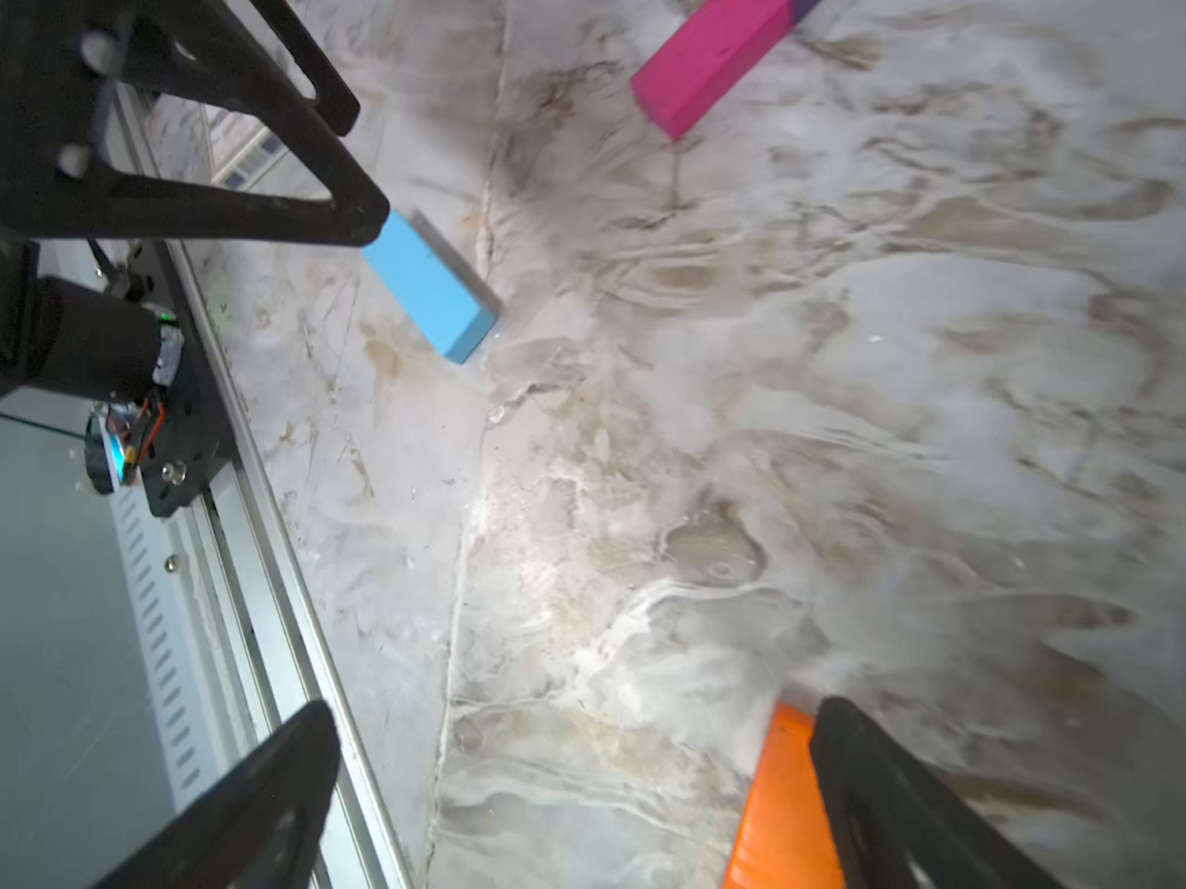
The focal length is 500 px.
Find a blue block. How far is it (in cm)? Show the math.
Pixel: (442, 307)
Edge pixels: (404, 308), (448, 268)
Size in pixels = √((448 - 404)² + (308 - 268)²) = 59 px
Actual size ≈ 2.8 cm
Distance from the camera = focal length · actual size / size in pixels = 500 · 2.8 / 59 = 23.7 cm
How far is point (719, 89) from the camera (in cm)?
20.6
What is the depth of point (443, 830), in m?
0.20
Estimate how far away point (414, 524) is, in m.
0.24
